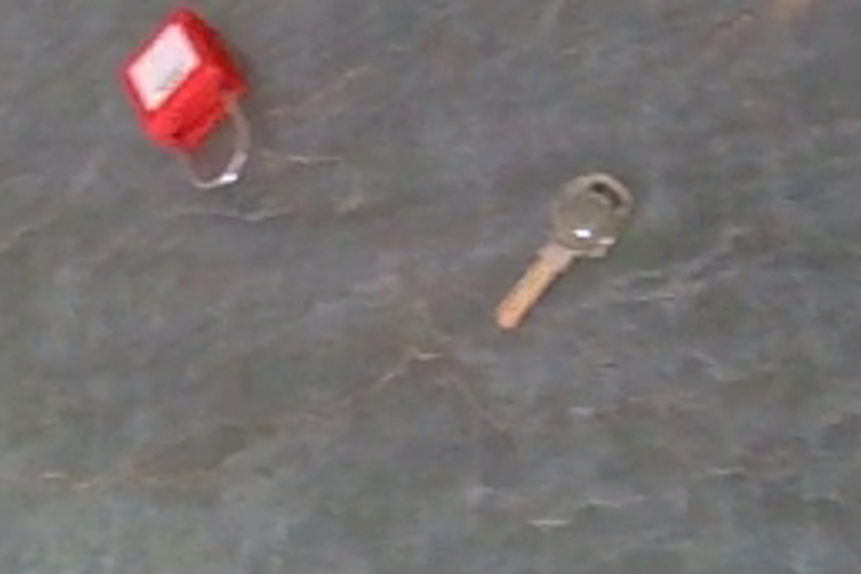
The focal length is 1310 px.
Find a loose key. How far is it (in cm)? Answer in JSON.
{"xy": [565, 241], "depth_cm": 37.6}
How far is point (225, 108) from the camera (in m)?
0.494
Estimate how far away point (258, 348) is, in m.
0.440
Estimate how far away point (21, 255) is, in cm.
54.9
